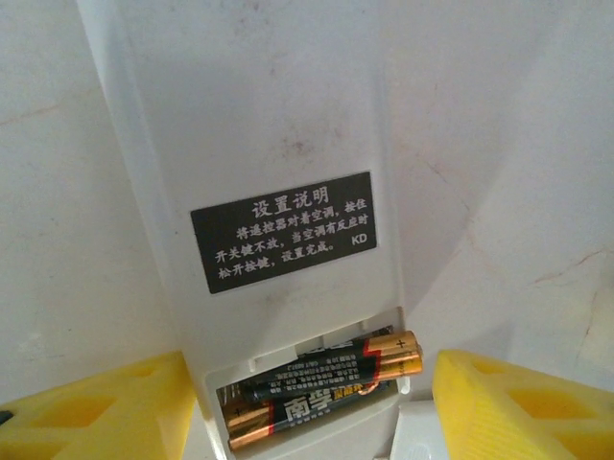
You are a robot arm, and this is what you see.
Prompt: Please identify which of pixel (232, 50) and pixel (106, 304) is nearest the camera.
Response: pixel (232, 50)

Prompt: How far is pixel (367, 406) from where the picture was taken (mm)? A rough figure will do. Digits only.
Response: 94

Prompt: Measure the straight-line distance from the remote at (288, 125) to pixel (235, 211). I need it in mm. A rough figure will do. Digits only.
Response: 18

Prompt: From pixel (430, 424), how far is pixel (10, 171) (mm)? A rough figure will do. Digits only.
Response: 132

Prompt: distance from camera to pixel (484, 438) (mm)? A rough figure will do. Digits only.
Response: 68

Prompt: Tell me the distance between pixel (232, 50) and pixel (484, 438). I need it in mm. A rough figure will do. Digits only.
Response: 81

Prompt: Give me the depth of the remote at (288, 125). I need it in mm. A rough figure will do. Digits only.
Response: 67

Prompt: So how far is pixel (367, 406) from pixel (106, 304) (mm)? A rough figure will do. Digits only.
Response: 67

